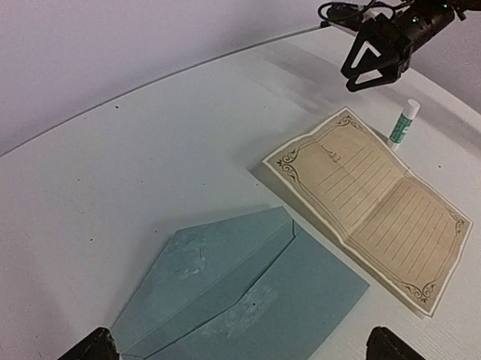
<question>Relative to the camera, is the green label closer or farther than the envelope? Return JSON.</question>
<answer>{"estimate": "farther"}</answer>
<question>Which direction, right or left, takes the gripper farther from the green label? Return JSON.</question>
<answer>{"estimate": "left"}</answer>
<question>The envelope is fixed in place; which horizontal direction should the green label be shifted to reach it? Return JSON.</question>
<answer>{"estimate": "left"}</answer>
<question>Quick one: in the image, is the envelope down or up from the green label? Return JSON.</question>
<answer>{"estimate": "down"}</answer>
